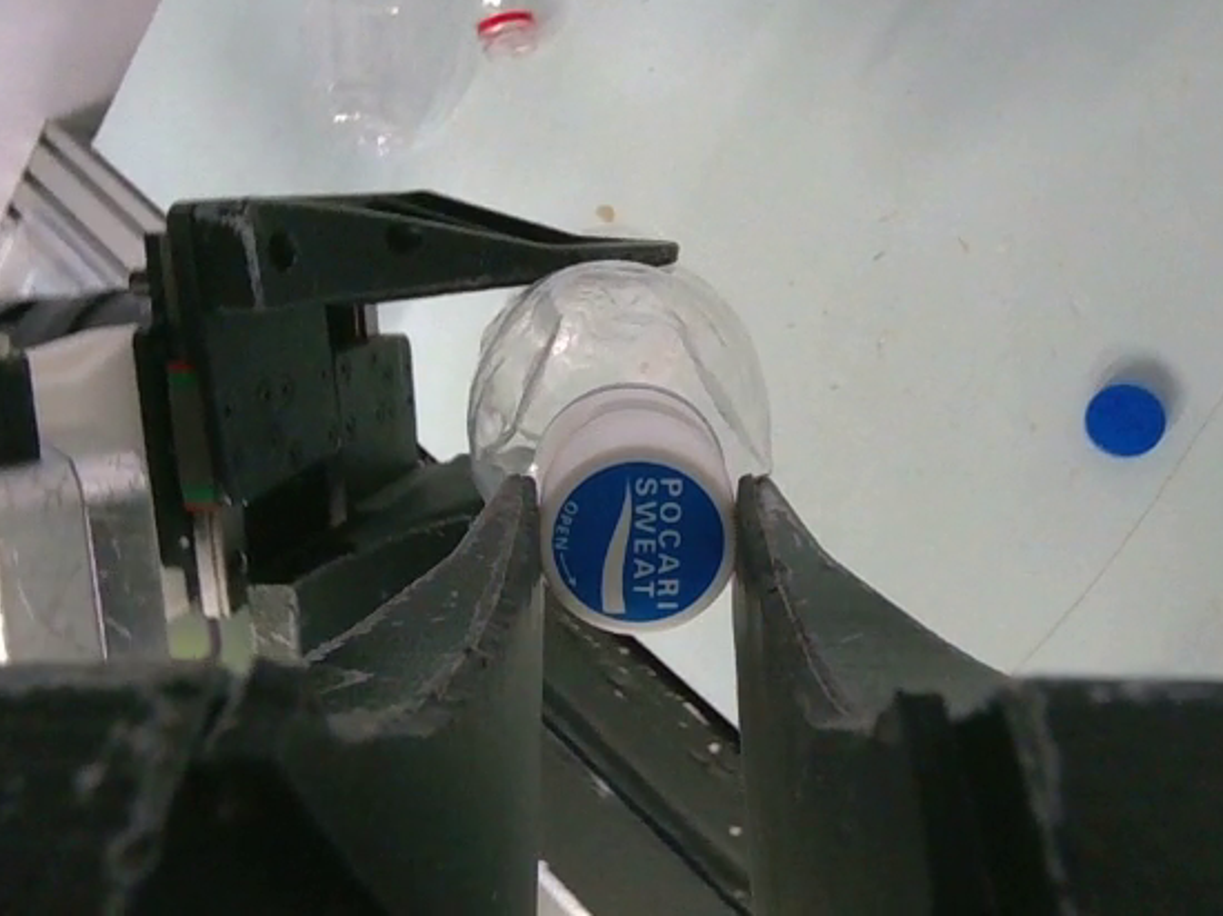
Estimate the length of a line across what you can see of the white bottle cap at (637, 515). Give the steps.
Actual span ≈ 3.7 cm
Edge pixels: (622, 388), (651, 629)
Apparent span = sqrt((651 - 622)^2 + (629 - 388)^2) = 243 px
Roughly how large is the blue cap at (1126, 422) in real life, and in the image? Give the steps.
Actual span ≈ 3.0 cm
Edge pixels: (1126, 383), (1126, 456)
Apparent span = 456 - 383 = 73 px
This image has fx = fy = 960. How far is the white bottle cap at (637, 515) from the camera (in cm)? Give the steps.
Depth = focal length * actual span / apparent span = 960 * 3.7 / 243 = 14.6 cm
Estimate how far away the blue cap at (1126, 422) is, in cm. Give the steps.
Depth = focal length * actual span / apparent span = 960 * 3.0 / 73 = 39.5 cm
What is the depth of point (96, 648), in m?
0.140
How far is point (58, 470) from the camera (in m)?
0.136
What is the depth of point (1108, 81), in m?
0.400
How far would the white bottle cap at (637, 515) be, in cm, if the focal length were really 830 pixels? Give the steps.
Depth = focal length * actual span / apparent span = 830 * 3.7 / 243 = 12.6 cm
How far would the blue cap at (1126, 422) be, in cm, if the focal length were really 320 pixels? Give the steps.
Depth = focal length * actual span / apparent span = 320 * 3.0 / 73 = 13.2 cm
